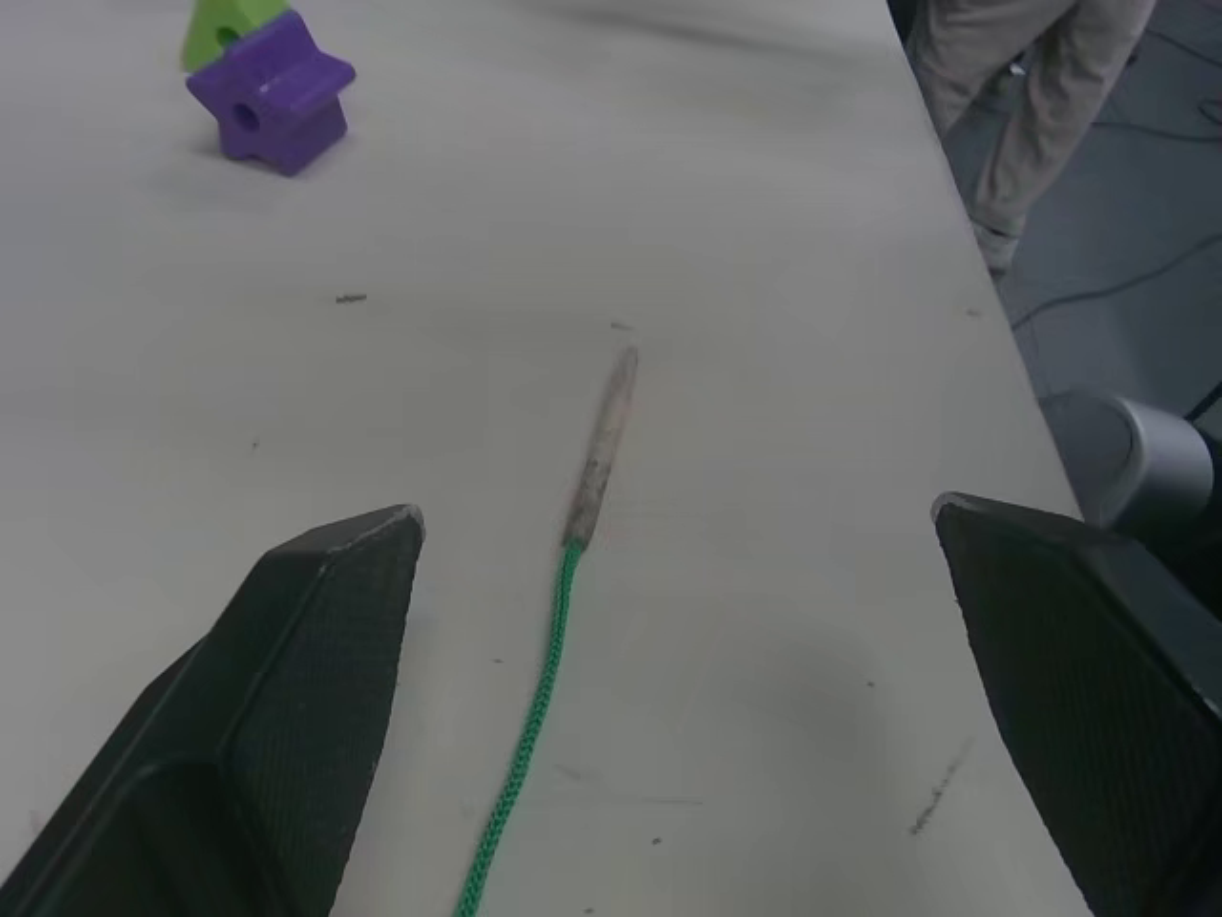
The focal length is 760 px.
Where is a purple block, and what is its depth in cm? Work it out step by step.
Pixel: (272, 100)
Edges: (220, 142), (330, 56)
Span in the image = √((330 - 220)² + (142 - 56)²) = 140 px
Physical span ≈ 3.7 cm
Depth = focal length · physical span / span in the image = 760 · 3.7 / 140 = 20.1 cm
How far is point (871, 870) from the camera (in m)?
0.10
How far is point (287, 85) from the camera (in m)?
0.19
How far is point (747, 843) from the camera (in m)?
0.10
